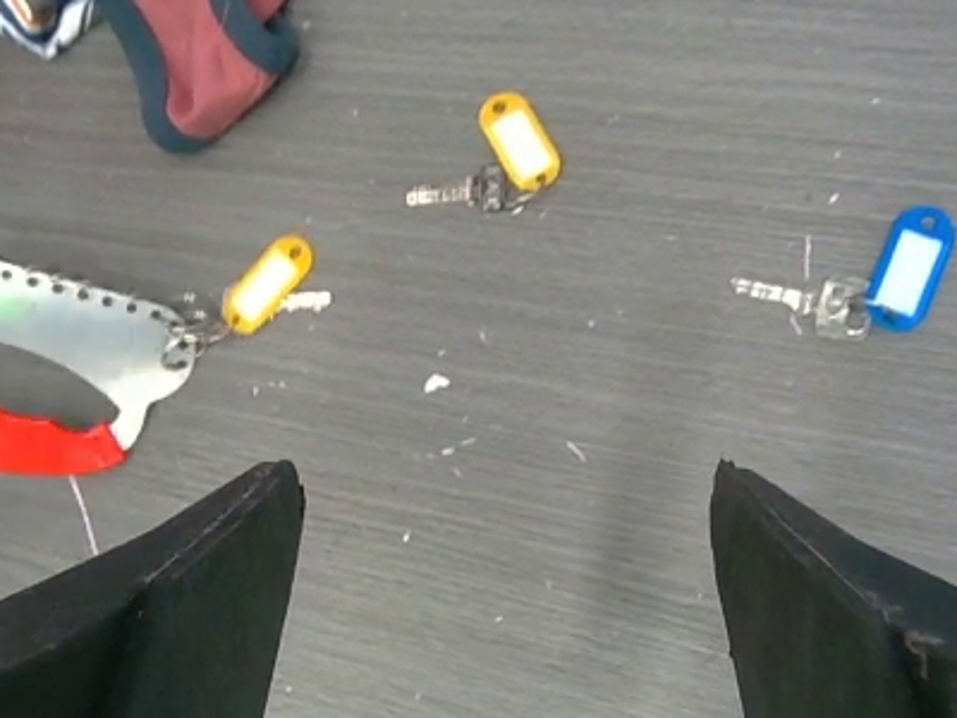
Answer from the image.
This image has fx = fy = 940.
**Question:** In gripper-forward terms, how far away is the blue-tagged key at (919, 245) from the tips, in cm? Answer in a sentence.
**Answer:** The remaining forward travel before the fingers are even with the blue-tagged key at (919, 245) is 17.1 cm.

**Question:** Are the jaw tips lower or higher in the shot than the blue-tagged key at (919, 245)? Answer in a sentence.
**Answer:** In the shot, the jaw tips appear lower than the blue-tagged key at (919, 245).

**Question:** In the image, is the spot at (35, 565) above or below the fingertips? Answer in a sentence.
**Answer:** The spot at (35, 565) appears below the fingertips in the image.

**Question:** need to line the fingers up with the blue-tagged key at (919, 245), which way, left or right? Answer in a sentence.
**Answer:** The lateral correction needed for the blue-tagged key at (919, 245) is to the right.

